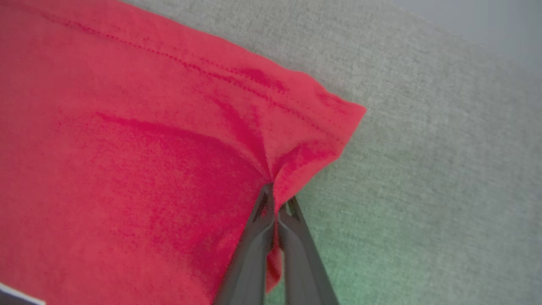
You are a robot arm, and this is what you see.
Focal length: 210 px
> i need the depth for the spot at (403, 289)
Use mm.
Around 98 mm
> If you stretched a string from the spot at (403, 289) straight to the spot at (132, 104), how long would it be in mm?
Around 159 mm
> Estimate the camera's range to the spot at (383, 178). Use mm.
Around 103 mm
